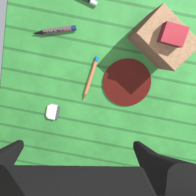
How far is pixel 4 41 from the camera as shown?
0.361m

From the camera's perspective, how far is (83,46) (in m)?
0.372

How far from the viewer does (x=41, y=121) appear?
1.323 ft

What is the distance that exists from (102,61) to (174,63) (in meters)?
0.141

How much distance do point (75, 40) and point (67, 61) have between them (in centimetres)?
4.6

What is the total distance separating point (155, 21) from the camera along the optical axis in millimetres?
295

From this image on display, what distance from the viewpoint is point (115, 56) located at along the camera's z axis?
0.380 metres

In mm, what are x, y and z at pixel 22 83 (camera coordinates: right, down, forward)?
(-169, -33, 382)

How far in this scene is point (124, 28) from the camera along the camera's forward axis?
1.209ft

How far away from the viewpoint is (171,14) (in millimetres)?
294

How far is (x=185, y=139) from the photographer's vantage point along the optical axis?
0.430 meters

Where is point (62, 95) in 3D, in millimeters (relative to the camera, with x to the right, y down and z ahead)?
(-81, -5, 393)

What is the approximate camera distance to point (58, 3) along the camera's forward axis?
351 millimetres

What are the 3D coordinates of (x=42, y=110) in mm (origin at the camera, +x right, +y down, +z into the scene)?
(-128, 30, 398)
